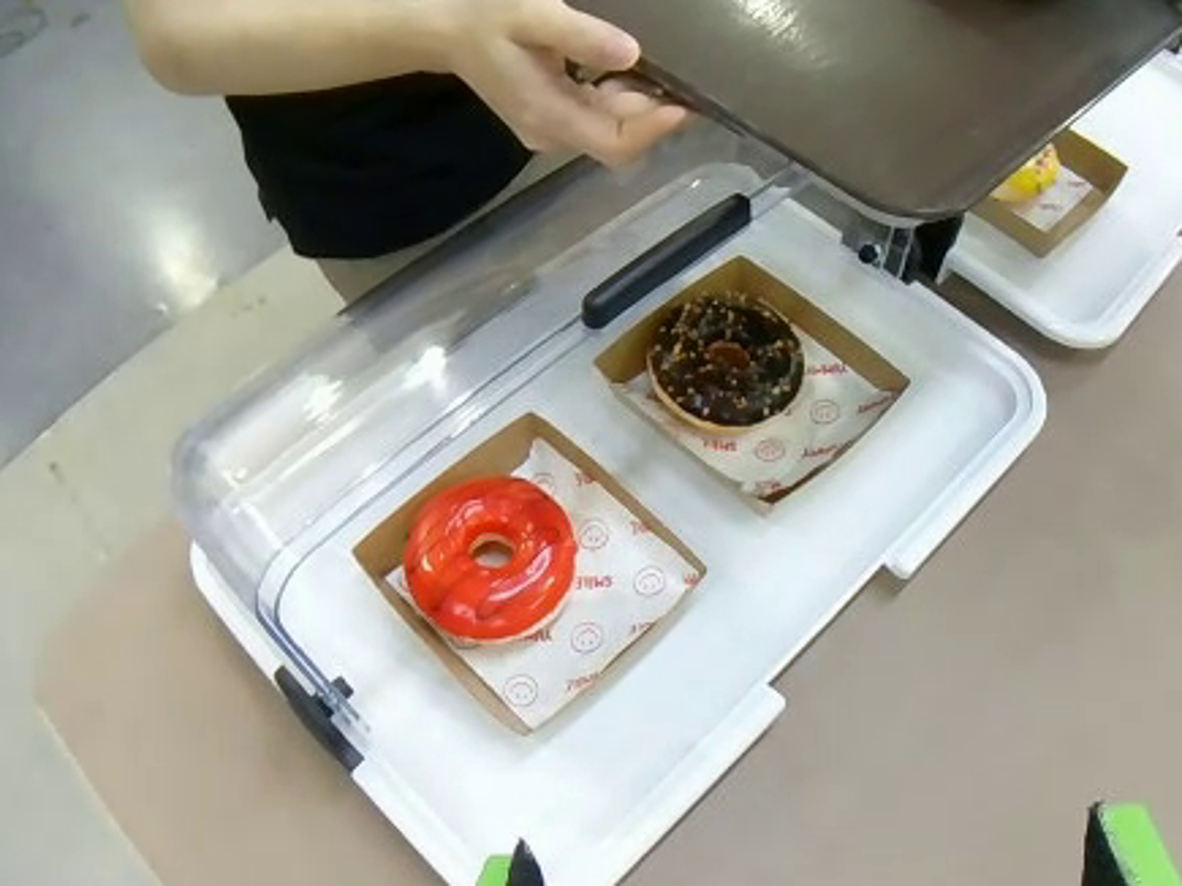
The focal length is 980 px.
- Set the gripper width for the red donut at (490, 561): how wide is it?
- 8.8cm
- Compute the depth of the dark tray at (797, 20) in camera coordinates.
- 47.0cm
